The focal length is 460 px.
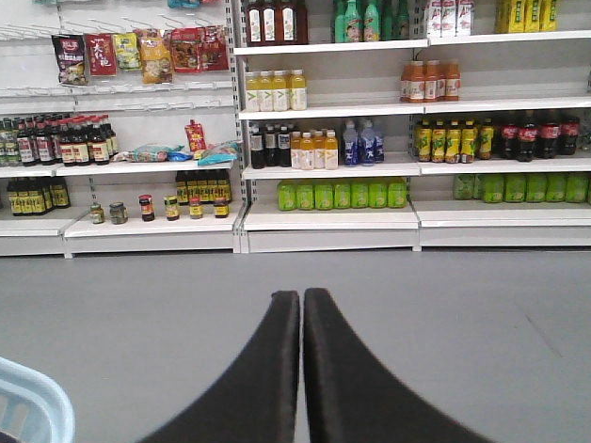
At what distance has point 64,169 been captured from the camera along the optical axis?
2.38 m

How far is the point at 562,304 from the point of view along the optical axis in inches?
73.83

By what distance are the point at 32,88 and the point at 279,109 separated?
1420 mm

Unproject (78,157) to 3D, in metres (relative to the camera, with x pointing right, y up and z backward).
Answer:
(-1.110, 0.329, -2.393)

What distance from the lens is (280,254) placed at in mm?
2404

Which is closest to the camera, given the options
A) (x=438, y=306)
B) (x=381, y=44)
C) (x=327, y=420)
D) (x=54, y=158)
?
(x=327, y=420)

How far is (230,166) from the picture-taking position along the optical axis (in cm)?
235.3

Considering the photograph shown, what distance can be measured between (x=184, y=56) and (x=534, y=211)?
197.1 cm

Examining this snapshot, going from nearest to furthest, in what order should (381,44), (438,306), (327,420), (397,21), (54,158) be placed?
(327,420)
(438,306)
(381,44)
(397,21)
(54,158)

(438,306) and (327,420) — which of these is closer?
(327,420)

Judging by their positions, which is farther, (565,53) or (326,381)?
(565,53)

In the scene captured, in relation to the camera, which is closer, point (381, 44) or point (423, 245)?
point (381, 44)

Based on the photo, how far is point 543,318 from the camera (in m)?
1.79

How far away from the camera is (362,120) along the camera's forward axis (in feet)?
7.71

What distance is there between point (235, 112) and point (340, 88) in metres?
0.58

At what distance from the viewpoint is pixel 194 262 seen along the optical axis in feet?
7.74

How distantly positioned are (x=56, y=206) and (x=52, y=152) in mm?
429

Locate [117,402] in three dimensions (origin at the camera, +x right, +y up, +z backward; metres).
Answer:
(-0.555, -0.562, -1.480)

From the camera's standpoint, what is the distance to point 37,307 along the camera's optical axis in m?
2.05

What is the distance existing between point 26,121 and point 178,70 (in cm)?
84.8

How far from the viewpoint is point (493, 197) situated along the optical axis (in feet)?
8.13

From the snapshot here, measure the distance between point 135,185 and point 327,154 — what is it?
1.17 m

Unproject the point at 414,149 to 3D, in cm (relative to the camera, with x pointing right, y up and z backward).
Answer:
(63.5, 38.9, -249.0)
